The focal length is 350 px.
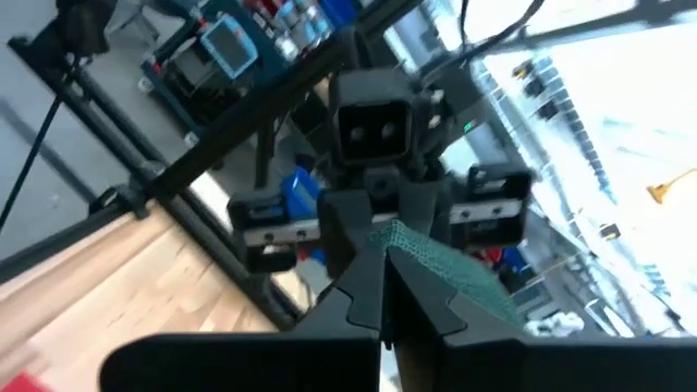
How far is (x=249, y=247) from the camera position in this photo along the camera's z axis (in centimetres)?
21.9

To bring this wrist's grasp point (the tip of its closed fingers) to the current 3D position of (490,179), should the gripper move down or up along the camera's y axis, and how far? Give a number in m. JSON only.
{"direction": "up", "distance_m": 0.030}

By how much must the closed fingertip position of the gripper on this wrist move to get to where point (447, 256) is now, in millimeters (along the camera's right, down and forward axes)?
(26, 4, 24)

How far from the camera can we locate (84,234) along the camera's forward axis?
417 mm

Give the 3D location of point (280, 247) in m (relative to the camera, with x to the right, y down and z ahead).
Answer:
(-0.045, 0.032, 0.227)

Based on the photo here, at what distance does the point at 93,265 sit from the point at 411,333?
45.6cm

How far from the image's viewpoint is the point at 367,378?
1.40 inches

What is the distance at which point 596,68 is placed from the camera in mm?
3215

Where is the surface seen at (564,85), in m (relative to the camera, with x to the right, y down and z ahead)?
(2.263, -1.187, 3.671)

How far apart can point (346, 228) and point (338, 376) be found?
0.493 ft

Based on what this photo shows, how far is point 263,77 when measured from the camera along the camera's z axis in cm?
221.5

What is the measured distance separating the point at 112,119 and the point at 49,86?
8.5 cm

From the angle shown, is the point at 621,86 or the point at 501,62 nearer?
the point at 621,86

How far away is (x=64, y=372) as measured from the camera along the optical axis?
12.64 inches

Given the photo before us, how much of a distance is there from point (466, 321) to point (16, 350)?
40.7cm

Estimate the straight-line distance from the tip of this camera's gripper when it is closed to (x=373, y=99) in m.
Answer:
0.110

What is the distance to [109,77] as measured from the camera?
1.999 m

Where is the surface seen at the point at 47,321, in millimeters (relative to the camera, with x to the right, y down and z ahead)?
(-289, 118, 333)

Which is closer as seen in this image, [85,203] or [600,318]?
[85,203]

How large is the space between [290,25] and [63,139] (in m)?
1.360

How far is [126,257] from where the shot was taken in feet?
1.474

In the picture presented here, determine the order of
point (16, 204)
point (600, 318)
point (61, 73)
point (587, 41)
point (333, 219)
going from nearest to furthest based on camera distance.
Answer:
1. point (333, 219)
2. point (61, 73)
3. point (16, 204)
4. point (587, 41)
5. point (600, 318)

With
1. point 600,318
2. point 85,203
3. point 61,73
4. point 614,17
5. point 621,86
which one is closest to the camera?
point 61,73

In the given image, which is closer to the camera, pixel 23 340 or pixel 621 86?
pixel 23 340

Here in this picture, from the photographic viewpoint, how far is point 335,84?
203 millimetres

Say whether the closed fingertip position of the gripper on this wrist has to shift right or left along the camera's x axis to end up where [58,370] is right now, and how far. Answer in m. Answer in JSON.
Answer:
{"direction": "left", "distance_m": 0.277}

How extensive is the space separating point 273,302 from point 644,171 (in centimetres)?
425.6
